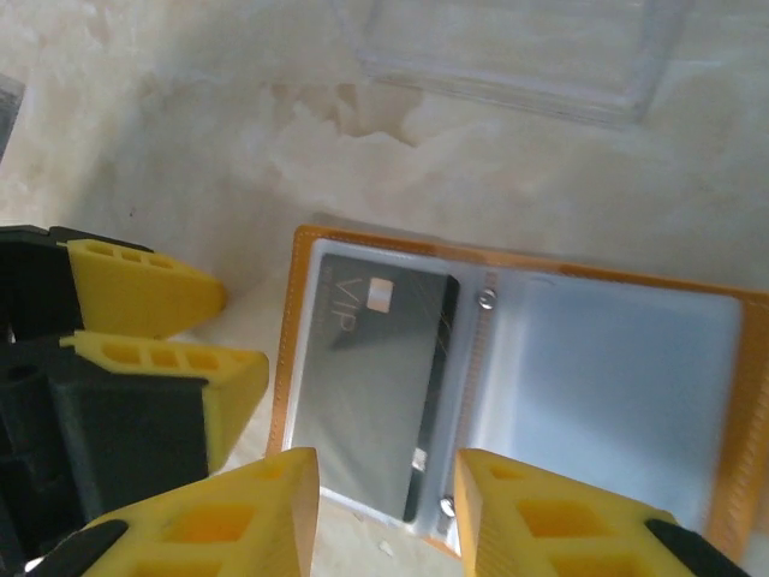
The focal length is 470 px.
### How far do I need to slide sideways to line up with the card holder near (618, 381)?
About 2.6in right, I think.

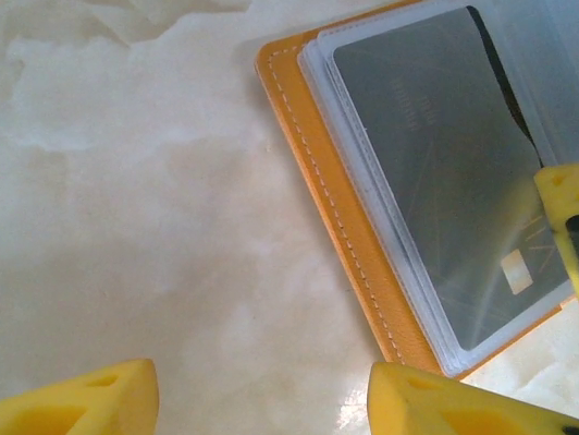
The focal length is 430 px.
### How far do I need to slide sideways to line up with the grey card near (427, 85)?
About 1.8in right, I think.

